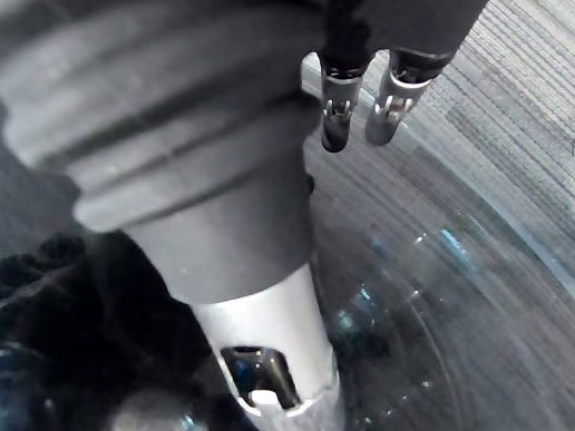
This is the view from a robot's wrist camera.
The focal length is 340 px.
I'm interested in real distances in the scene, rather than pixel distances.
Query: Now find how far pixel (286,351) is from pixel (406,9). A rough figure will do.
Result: Looks like 0.07m.
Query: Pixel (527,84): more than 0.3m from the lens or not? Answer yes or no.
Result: Yes.
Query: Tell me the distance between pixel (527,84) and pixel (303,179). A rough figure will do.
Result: Around 0.61m.
